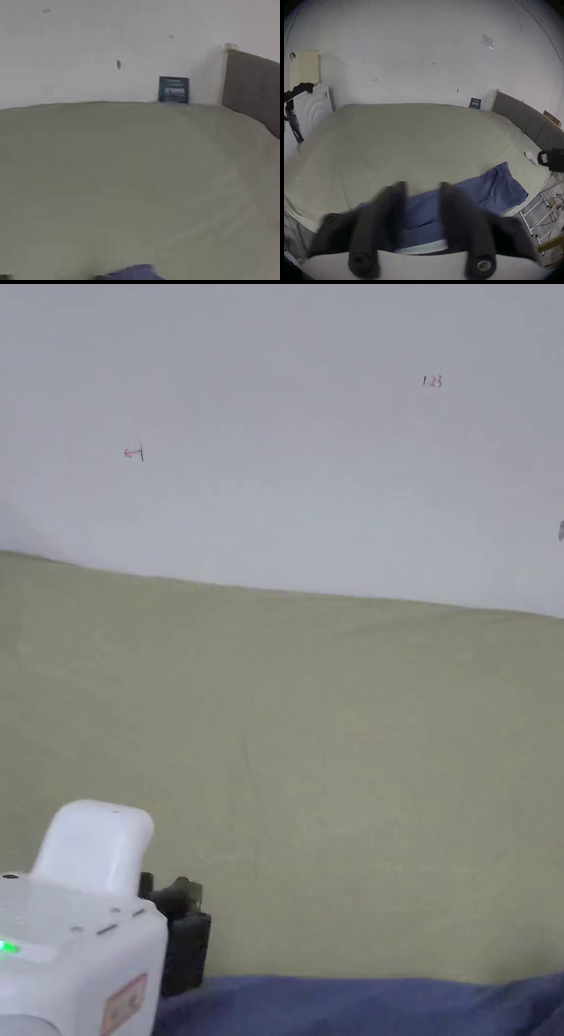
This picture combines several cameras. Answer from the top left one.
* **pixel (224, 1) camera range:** 47 in.
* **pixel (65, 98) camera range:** 46 in.
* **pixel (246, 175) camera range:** 26 in.
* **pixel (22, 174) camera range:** 21 in.
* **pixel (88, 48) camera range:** 44 in.
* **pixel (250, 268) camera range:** 15 in.
